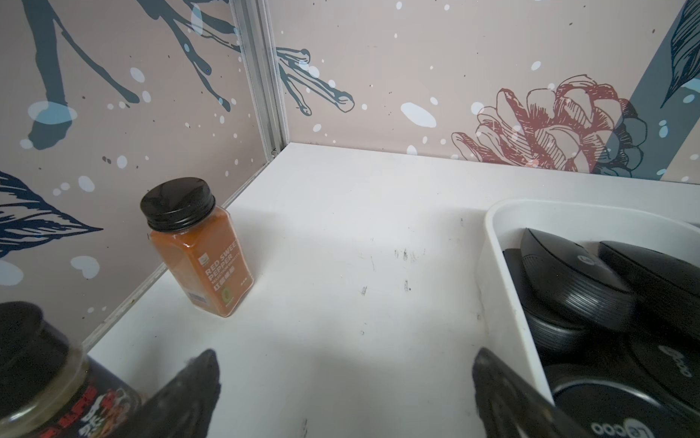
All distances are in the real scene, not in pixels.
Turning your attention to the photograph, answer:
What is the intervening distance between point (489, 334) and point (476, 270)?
5.9cm

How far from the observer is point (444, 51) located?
0.378m

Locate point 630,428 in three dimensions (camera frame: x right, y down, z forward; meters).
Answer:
(0.119, 0.084, 0.112)

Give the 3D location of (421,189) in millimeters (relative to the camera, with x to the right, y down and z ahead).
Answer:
(100, -39, 358)

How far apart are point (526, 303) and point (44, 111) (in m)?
0.405

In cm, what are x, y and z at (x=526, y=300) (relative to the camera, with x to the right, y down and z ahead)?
(12.8, 5.5, 18.8)

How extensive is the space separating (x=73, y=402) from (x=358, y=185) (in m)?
0.315

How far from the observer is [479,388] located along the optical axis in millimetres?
92

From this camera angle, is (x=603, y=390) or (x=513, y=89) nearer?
(x=603, y=390)

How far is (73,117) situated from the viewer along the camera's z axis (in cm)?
21.9

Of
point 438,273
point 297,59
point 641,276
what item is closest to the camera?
point 641,276

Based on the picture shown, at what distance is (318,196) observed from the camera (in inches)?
13.72

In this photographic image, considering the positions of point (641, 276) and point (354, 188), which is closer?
point (641, 276)

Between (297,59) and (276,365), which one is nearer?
(276,365)

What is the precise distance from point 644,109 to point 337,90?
0.446 m

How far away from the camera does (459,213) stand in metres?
0.319

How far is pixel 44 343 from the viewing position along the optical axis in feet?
0.355

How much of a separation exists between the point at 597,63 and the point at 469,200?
0.247 meters

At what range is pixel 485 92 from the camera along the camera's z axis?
0.395 m

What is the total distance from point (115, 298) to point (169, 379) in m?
0.158

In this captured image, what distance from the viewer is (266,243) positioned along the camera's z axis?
285 millimetres

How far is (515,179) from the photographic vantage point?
37.0 cm

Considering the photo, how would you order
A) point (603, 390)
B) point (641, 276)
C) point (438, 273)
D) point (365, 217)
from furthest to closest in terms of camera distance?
point (365, 217), point (438, 273), point (641, 276), point (603, 390)
